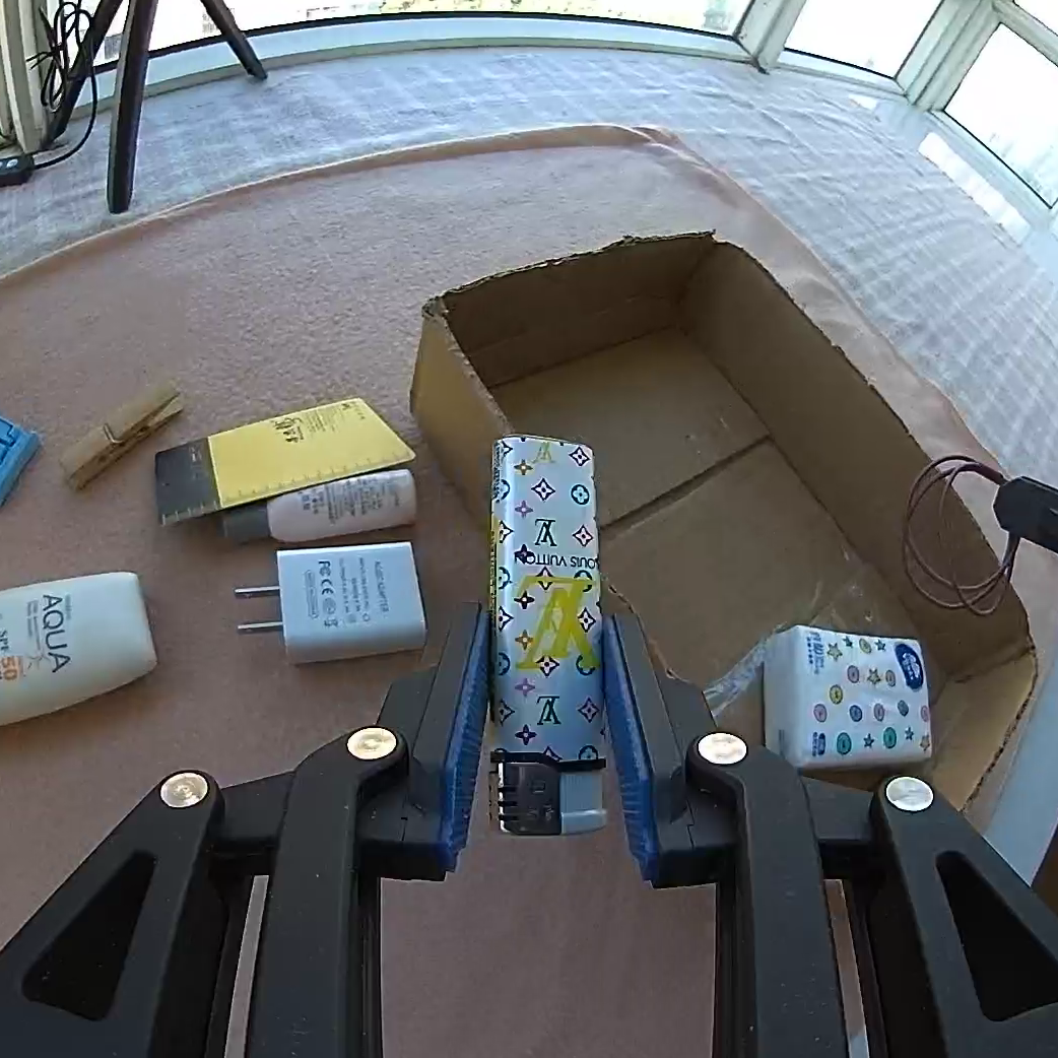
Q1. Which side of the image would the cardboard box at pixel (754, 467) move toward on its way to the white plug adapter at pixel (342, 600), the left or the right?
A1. left

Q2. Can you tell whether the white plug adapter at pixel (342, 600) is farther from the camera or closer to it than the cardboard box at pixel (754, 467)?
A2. closer

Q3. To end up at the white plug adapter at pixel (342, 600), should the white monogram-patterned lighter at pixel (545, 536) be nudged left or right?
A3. left

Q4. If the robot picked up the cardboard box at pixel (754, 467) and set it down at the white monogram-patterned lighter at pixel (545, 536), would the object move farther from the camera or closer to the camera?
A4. closer

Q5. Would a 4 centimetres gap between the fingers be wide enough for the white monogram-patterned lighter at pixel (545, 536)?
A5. Yes.

